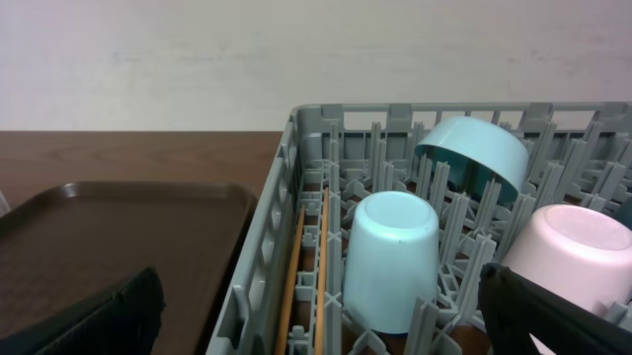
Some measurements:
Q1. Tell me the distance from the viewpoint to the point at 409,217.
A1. approximately 215 mm

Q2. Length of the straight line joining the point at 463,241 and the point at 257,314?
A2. approximately 218 mm

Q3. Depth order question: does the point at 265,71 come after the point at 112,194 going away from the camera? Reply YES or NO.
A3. YES

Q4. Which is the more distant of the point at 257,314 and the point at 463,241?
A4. the point at 463,241

